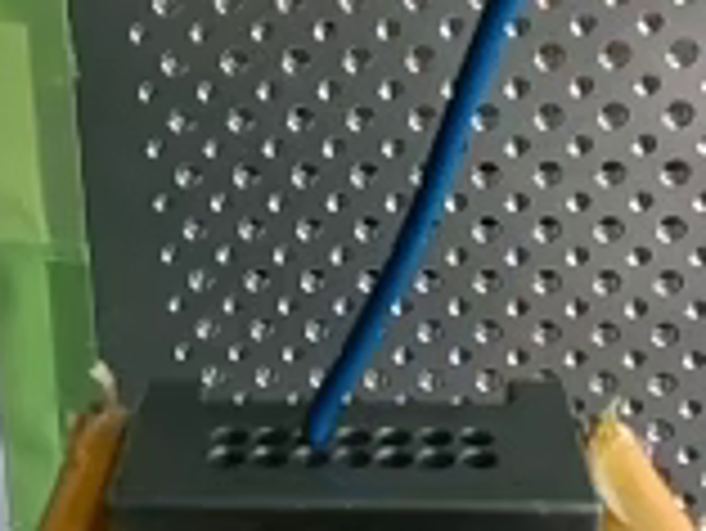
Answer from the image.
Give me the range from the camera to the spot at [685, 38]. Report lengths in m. About 0.416 metres
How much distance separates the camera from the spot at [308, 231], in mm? About 465 millimetres
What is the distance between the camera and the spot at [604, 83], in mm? About 425 millimetres
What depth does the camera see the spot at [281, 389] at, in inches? About 19.5 inches
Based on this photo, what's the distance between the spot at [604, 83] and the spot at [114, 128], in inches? About 6.3 inches
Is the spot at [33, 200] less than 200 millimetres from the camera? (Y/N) N
